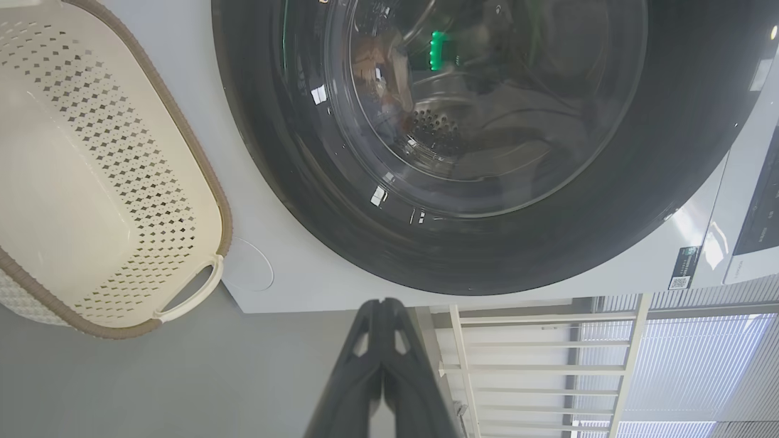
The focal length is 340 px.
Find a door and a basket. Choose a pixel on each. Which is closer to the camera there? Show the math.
Door: pixel (647, 178), depth ≈ 31.7 cm
Basket: pixel (214, 192), depth ≈ 41.6 cm
Depths: 31.7 < 41.6
Answer: door
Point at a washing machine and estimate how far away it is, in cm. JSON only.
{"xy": [292, 284], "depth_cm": 52.0}
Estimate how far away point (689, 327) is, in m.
1.26
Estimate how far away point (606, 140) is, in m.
0.33
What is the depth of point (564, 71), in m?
0.32
